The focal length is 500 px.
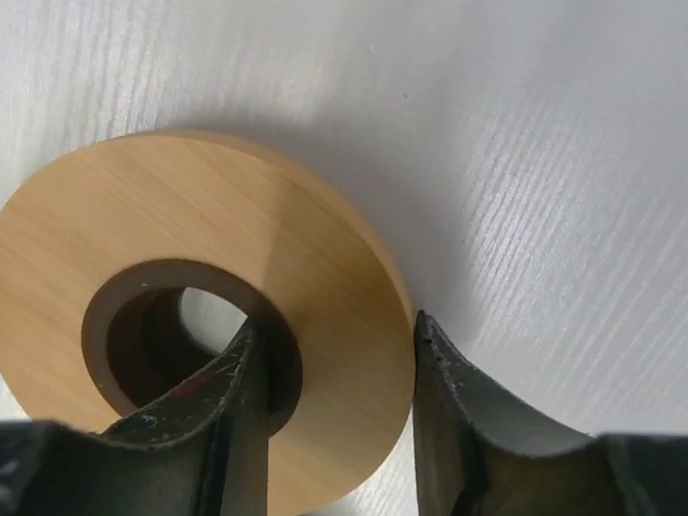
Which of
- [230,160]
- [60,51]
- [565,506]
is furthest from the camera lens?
[60,51]

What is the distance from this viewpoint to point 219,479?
69 millimetres

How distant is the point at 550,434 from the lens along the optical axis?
0.065 m

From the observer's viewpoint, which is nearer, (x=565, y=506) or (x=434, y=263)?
(x=565, y=506)

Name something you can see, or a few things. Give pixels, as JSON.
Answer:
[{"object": "wooden ring", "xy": [148, 229]}]

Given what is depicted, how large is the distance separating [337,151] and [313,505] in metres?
0.103

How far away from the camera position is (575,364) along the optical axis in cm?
14.8

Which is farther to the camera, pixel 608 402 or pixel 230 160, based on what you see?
pixel 608 402

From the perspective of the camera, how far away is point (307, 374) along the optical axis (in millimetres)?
128

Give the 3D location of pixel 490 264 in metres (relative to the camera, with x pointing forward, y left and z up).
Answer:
(0.139, -0.041, -0.002)

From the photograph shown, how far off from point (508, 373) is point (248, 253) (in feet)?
0.290

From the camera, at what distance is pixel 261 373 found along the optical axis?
0.098 m

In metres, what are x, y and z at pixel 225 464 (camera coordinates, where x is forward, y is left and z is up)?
(0.071, 0.017, -0.029)

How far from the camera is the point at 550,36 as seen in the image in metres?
0.115

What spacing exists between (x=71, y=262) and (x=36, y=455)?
0.337 ft

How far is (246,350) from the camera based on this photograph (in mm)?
109

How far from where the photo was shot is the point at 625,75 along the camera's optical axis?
0.116 m

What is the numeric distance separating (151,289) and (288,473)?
0.065 metres
